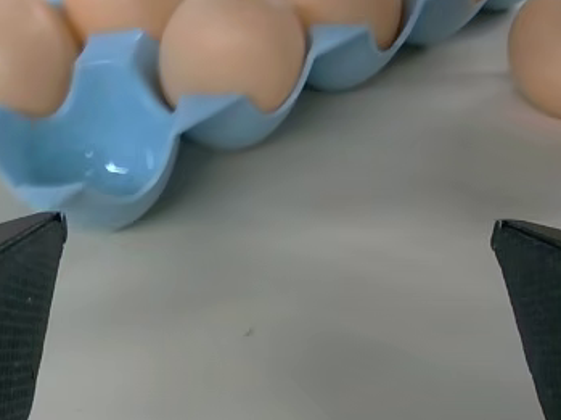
| camera range to the dozen eggs located at 229,41 | 17.5 cm |
| camera depth of the spot at 188,123 | 17.1 cm |
| the spot at 319,15 depth (from camera) | 19.6 cm |
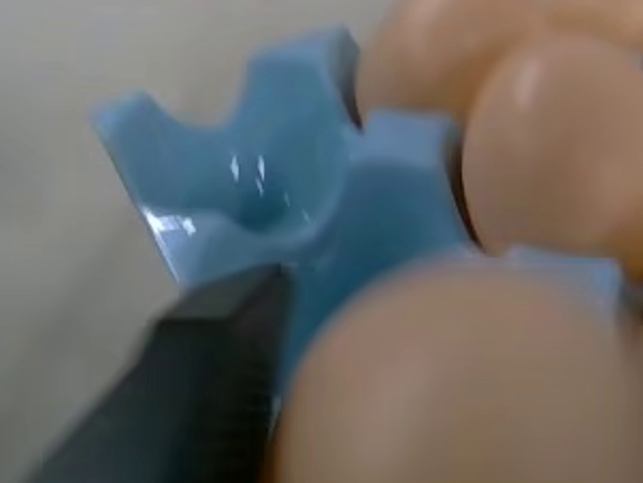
| camera range to the spot at 199,305 | 8.3 cm |
| camera depth of the spot at 495,477 | 6.9 cm |
| the spot at 431,147 depth (from camera) | 15.4 cm |
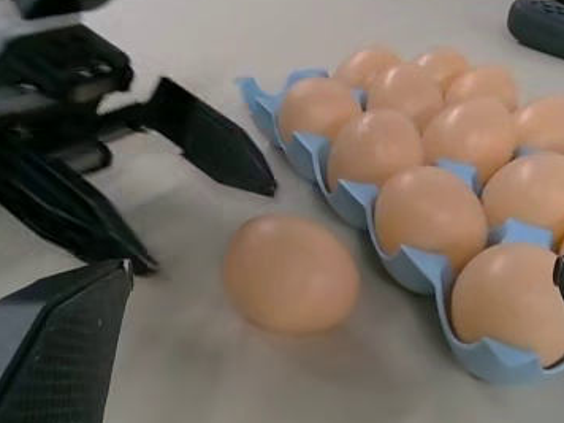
| camera range to the carton located at 439,282 | 21.2 cm |
| camera depth of the spot at 472,125 | 28.2 cm |
| the spot at 426,170 depth (from camera) | 24.0 cm |
